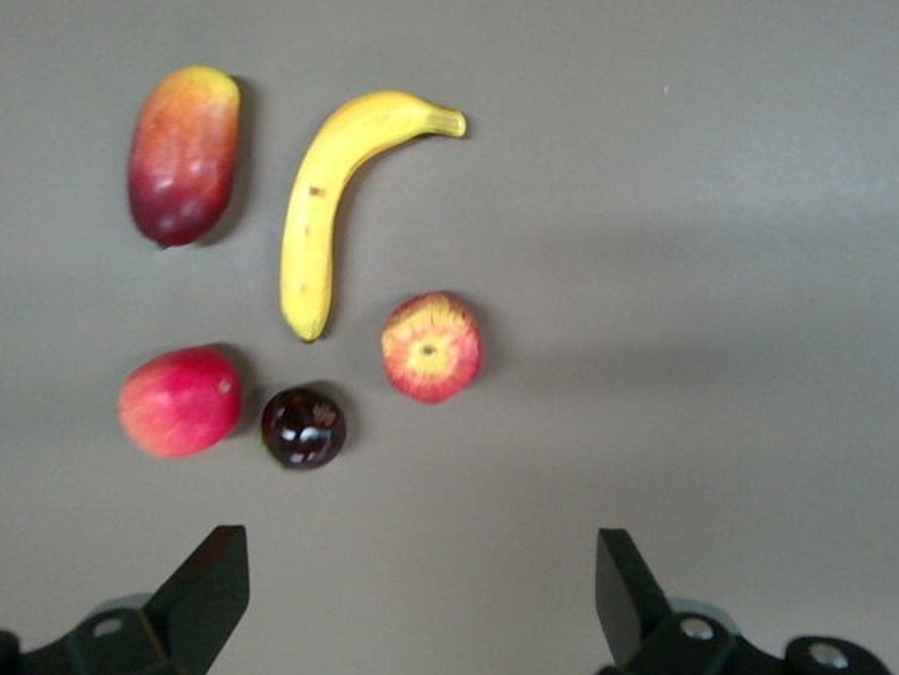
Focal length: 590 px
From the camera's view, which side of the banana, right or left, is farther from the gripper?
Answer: left
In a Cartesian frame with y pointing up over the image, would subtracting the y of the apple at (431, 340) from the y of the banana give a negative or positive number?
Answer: positive
